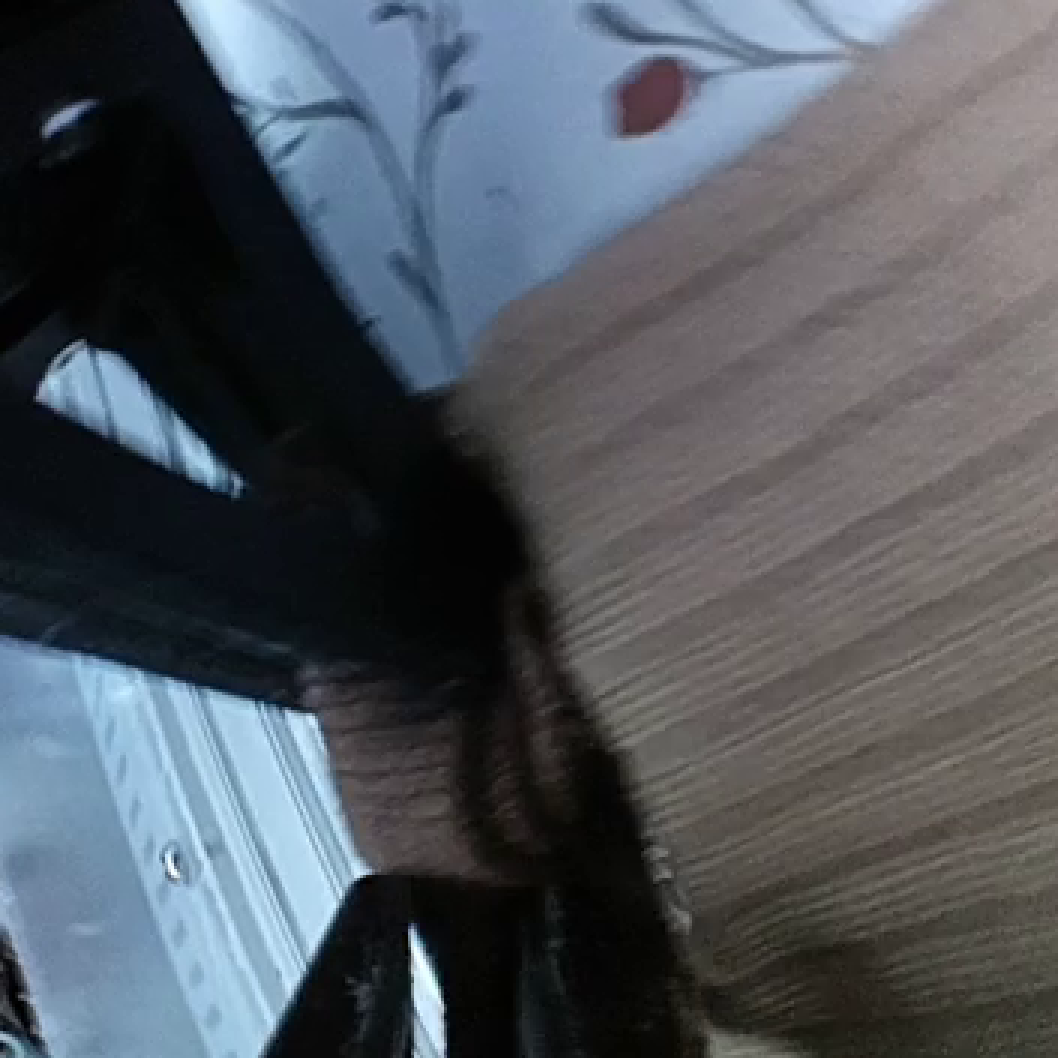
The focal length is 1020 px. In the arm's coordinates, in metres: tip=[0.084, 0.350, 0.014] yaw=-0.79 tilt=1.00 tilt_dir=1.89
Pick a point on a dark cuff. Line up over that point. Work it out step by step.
Dark cuff: pixel (531, 771)
Spot straight below the gripper: (493, 902)
Gap right in the image ≈ 0.007 m
Gap up in the image ≈ 0.018 m
Image right, in the arm's axes = (cos(yaw), sin(yaw)) = (cos(-0.79), sin(-0.79)) = (0.704, -0.710)
Image up, in the arm's axes = (-sin(yaw), cos(yaw)) = (0.710, 0.704)
Move = gap right * image right + gap up * image up = 0.007 * (0.704, -0.710) + 0.018 * (0.710, 0.704) = (0.018, 0.008) m
Goal = tip + move = (0.084, 0.350) + (0.018, 0.008) = (0.102, 0.358) m
Length of the move = sqrt(0.018^2 + 0.008^2) = 0.01970 m
Lined up already (within 0.02 m)? 0.01970 < 0.02, so yes
